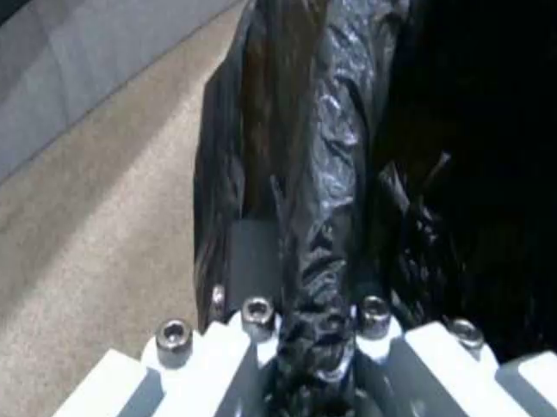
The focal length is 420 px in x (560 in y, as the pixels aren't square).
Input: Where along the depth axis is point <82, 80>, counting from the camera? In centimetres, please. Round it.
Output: 54
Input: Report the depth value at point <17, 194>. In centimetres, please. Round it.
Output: 51
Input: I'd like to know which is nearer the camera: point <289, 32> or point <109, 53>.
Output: point <289, 32>
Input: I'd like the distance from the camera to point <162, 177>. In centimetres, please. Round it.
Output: 54
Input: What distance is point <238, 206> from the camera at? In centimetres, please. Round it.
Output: 12
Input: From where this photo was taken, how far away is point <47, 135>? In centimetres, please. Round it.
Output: 53
